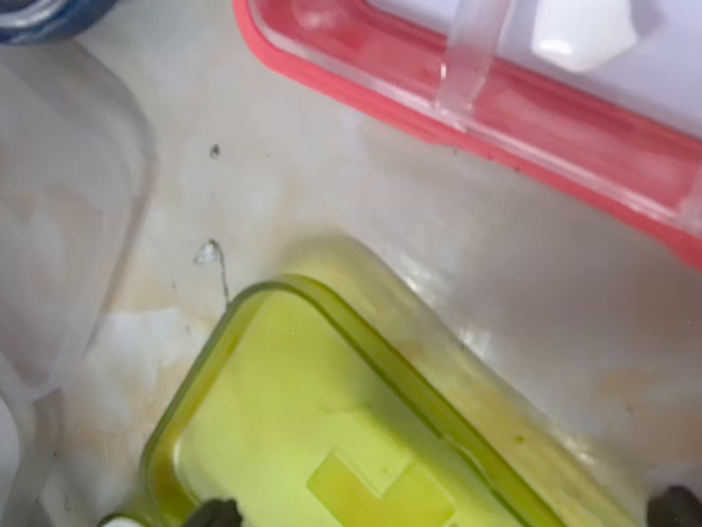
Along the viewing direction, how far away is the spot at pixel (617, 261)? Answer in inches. Approx. 3.5in
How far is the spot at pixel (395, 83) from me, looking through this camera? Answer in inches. Approx. 3.3in
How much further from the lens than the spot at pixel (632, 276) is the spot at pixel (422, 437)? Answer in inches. Approx. 1.1in
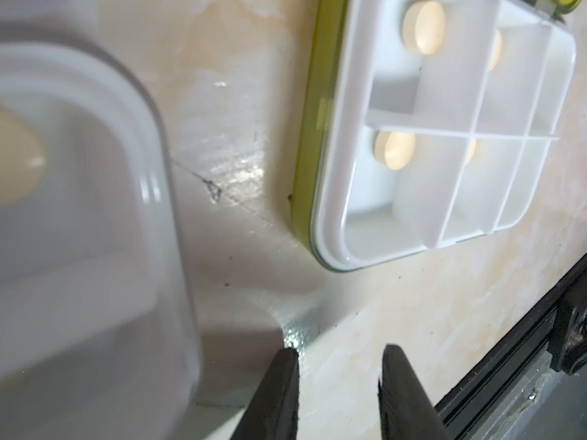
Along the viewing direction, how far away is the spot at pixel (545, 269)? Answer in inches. Approx. 7.9in
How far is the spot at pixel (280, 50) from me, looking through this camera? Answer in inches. Approx. 2.6in
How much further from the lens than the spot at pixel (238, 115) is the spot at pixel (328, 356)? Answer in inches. Approx. 1.8in
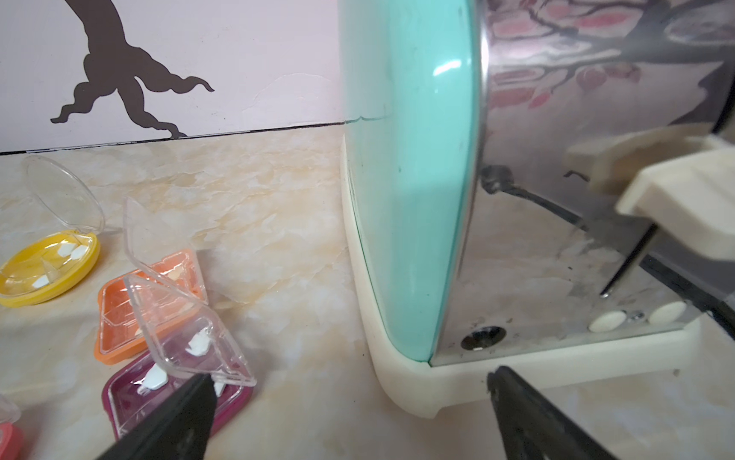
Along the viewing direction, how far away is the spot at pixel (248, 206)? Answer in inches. Approx. 11.9in
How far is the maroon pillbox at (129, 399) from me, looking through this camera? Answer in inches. Approx. 6.4in
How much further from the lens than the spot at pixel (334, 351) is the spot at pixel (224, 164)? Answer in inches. Approx. 6.8in
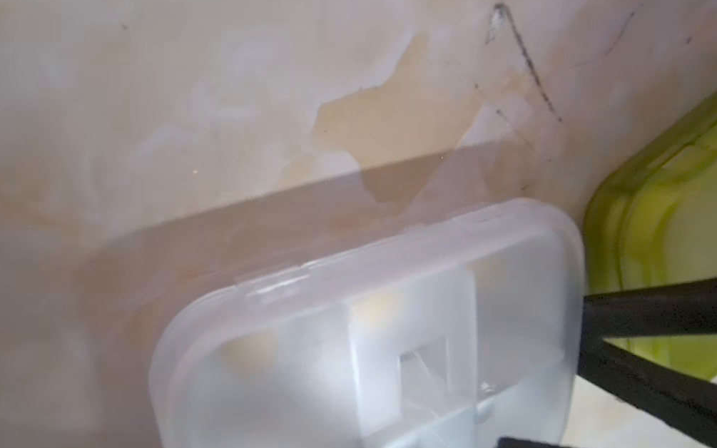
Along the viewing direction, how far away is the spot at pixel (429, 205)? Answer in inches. Approx. 4.5in
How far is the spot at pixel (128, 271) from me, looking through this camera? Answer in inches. Approx. 3.1in
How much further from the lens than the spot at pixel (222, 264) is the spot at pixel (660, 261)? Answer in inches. Approx. 1.9in
